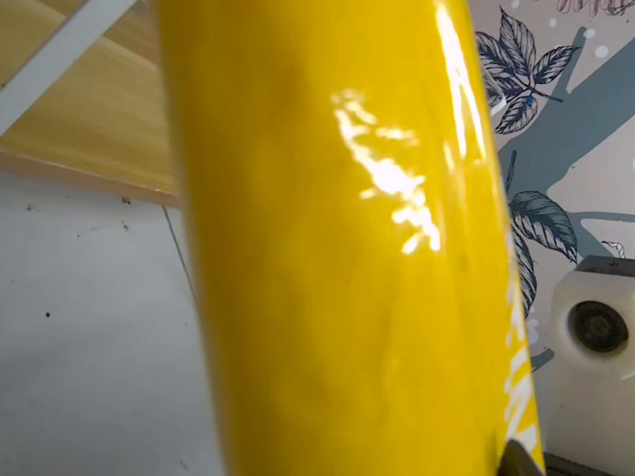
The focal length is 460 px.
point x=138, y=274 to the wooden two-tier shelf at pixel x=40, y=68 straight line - 30.5 cm
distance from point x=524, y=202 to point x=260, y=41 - 70.2 cm
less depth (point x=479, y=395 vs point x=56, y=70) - point x=479, y=395
